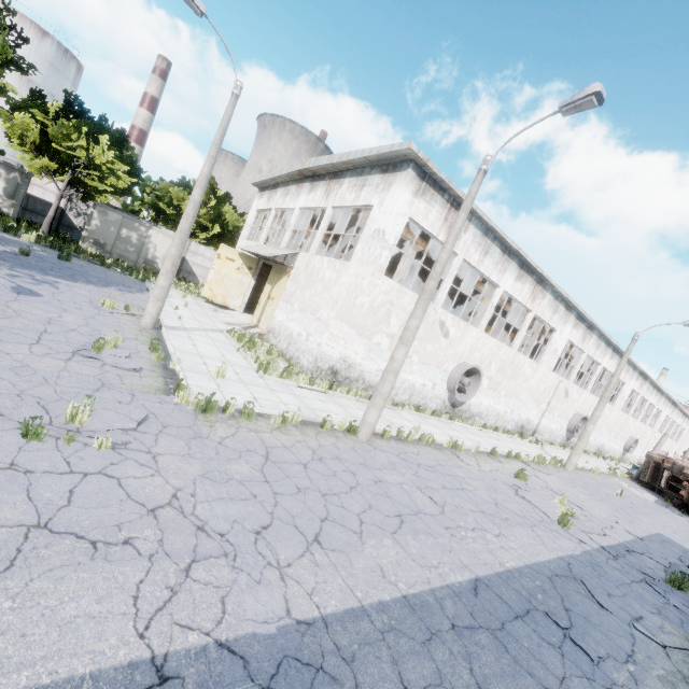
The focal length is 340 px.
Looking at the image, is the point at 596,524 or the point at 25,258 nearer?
the point at 596,524

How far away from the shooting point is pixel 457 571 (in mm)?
5965

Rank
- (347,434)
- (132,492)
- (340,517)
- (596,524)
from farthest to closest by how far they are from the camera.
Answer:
(596,524) > (347,434) > (340,517) > (132,492)

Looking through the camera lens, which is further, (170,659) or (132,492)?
(132,492)

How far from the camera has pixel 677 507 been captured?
79.5 ft

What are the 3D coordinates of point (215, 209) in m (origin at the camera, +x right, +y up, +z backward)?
(-11.40, 11.97, -30.52)

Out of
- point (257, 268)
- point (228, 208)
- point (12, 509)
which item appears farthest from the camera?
point (228, 208)

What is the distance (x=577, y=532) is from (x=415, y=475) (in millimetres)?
5597

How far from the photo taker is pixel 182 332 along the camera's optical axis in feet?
45.3

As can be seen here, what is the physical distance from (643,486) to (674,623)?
2768 cm

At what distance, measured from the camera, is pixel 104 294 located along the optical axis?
567 inches

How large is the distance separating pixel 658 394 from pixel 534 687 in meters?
51.5

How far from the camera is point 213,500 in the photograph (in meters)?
5.11

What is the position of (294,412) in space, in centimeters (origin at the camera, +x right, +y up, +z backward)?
(-134, -183, -923)

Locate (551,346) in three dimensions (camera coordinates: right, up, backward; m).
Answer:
(14.48, -0.11, -24.06)

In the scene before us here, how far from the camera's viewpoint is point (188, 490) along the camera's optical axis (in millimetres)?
5086

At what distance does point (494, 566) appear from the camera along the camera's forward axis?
662cm

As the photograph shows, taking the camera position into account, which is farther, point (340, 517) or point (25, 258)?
point (25, 258)

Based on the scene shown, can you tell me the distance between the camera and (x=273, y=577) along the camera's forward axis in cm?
423

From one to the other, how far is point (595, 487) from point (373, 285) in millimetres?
17139

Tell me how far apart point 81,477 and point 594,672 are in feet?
25.2

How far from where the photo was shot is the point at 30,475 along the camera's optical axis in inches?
164

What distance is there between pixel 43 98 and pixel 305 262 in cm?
2321
